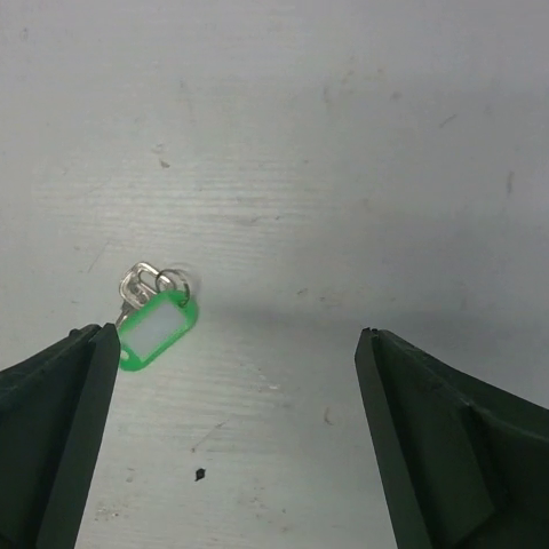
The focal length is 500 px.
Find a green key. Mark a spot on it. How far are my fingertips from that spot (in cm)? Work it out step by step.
Where the fingertips would meet: at (235, 334), depth ≈ 14.9 cm
Green key: at (159, 323), depth ≈ 23.4 cm
Forward = object depth − fingertip depth = 23.4 − 14.9 = 8.5 cm
Right of the fingertips ≈ -3.7 cm
Down from the fingertips ≈ 0.5 cm
Total distance = √(forward² + right² + down²) = √(8.5² + (-3.7)² + 0.5²) = 9.3 cm
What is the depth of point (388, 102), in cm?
21.8
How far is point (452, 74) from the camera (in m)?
0.214
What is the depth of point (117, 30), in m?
0.229
